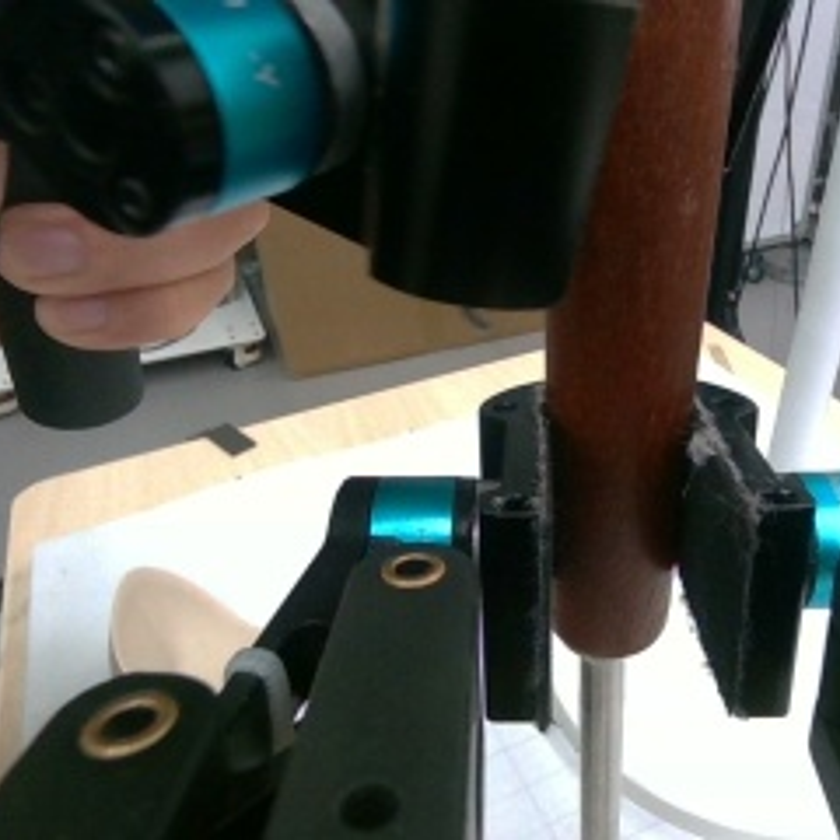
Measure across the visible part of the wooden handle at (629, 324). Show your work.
Physical size ≈ 1.7 cm
Endpoints: (549, 314), (699, 333)
Apparent size = sqrt((699 - 549)^2 + (333 - 314)^2) = 151 px
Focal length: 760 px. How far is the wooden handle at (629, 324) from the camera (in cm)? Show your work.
Depth = focal length * physical size / apparent size = 760 * 1.7 / 151 = 8.6 cm
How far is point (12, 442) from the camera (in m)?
1.698
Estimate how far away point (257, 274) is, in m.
2.253
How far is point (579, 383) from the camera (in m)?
0.089
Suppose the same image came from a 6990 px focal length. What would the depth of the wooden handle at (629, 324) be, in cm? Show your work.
Depth = focal length * physical size / apparent size = 6990 * 1.7 / 151 = 78.7 cm
